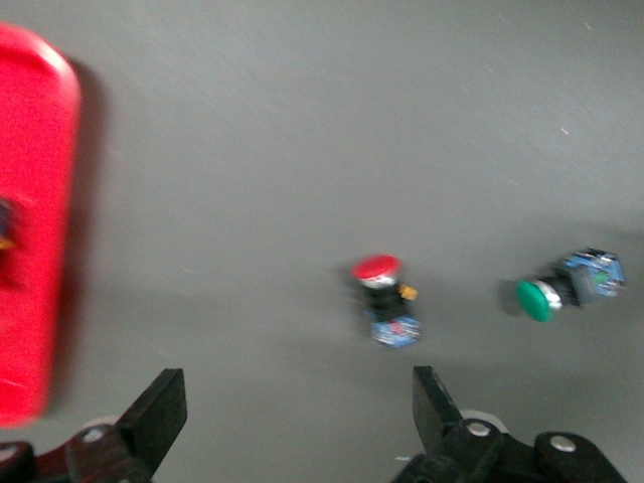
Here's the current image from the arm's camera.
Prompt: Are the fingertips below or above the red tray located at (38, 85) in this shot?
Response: The fingertips appear below the red tray located at (38, 85) in the shot.

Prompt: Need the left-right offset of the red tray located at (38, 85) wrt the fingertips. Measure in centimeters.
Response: About 22.3 cm left.

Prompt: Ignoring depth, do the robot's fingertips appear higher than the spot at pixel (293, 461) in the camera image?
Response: Yes.

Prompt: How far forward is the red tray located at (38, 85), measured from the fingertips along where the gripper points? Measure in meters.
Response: Estimated 0.166 m.

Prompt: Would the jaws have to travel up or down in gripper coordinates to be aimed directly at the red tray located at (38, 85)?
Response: The gripper should go up.

